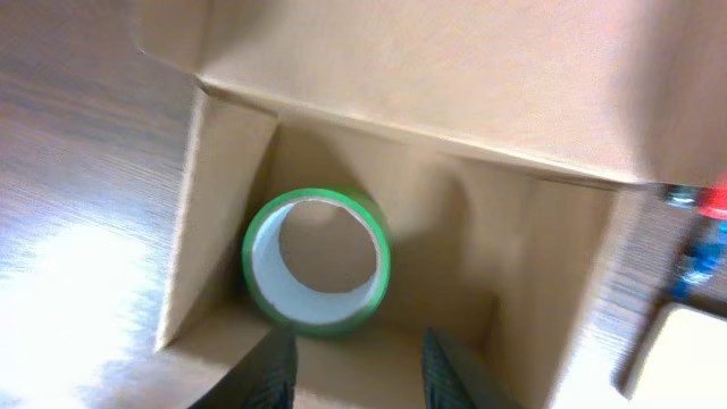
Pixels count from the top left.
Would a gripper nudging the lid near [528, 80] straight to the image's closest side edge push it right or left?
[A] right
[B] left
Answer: [A]
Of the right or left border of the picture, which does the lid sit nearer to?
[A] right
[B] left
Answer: [A]
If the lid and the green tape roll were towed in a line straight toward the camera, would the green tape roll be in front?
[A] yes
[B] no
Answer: [B]
